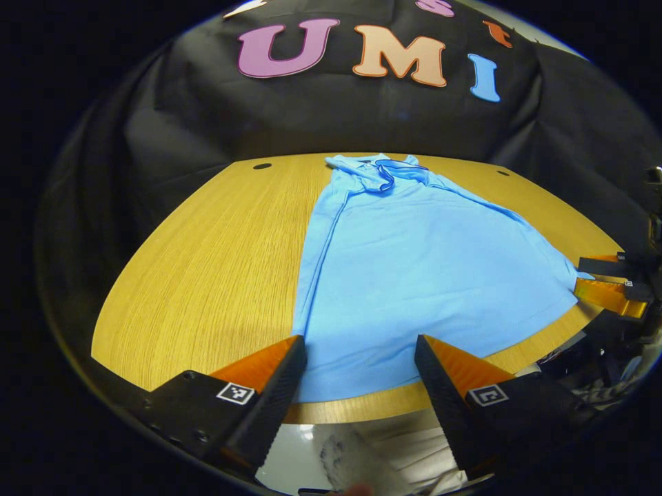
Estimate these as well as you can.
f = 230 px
The spot at (410, 364) sits 130 mm from the camera.
How much farther the shirt at (404, 276) is than the spot at (220, 366) from the camera: 70 mm.
The spot at (276, 226) is at a depth of 292 mm.
From the viewpoint of this photo, the spot at (364, 257) is 231 mm away.
